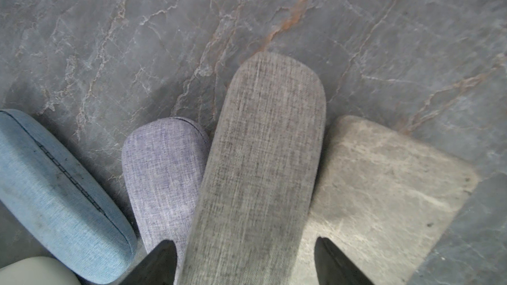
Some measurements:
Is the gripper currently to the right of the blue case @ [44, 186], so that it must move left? Yep.
